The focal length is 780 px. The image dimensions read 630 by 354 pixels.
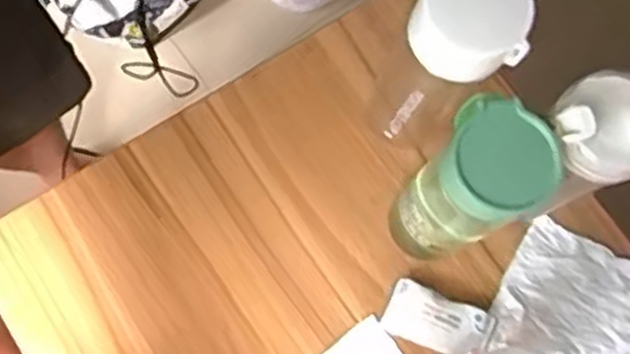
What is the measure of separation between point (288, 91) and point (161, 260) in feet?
0.62

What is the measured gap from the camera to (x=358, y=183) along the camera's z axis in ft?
2.26

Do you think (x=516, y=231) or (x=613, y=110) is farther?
(x=516, y=231)

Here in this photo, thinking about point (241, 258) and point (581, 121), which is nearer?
point (581, 121)

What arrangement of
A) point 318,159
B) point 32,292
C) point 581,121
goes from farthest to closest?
1. point 318,159
2. point 32,292
3. point 581,121

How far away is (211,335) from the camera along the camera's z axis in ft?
2.09

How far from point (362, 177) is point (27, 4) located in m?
0.38

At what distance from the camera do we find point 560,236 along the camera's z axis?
27.57 inches

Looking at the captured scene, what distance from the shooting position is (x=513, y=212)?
0.49m

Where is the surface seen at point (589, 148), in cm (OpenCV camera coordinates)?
(17.2, -1.7, 52.5)

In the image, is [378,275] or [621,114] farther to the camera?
[378,275]

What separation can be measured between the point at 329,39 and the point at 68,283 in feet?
1.04

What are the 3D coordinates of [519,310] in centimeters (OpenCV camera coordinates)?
(16.8, 11.3, 67.6)

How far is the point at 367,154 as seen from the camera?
699 mm

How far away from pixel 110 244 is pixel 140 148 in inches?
3.49

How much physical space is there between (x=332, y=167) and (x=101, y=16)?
3.017 ft

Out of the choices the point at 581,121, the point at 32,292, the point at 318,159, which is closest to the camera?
the point at 581,121

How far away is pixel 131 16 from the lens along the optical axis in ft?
4.76

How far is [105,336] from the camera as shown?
626 mm

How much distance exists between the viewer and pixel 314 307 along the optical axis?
65.7 centimetres

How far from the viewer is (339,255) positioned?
0.67 metres

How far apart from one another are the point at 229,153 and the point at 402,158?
0.500ft

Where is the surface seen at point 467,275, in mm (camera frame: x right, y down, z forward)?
(127, 84, 681)
